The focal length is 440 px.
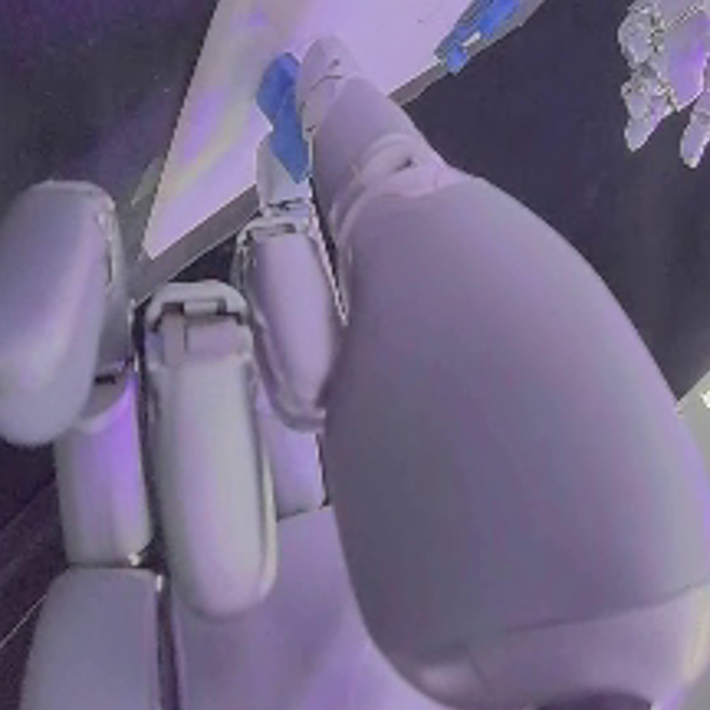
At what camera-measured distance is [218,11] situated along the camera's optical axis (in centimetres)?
8.0

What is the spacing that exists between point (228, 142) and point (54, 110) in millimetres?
75

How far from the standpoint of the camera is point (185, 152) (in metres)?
0.121

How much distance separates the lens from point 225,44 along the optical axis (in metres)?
0.086

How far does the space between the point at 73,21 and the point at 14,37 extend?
0.034ft

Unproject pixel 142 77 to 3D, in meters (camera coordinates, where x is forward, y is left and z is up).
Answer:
(0.081, 0.047, 0.045)

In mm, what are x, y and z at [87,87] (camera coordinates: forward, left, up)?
(70, 53, 38)

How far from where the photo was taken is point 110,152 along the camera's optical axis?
9.5cm

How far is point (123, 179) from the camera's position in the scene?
11.0 cm

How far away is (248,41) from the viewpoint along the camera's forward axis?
9.2cm

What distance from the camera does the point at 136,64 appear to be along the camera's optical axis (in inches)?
3.00

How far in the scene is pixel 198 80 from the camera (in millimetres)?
95

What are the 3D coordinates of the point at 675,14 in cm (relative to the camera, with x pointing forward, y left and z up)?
(25.1, -26.3, 21.2)

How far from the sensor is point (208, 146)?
12.9cm

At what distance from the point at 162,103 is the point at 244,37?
0.025m
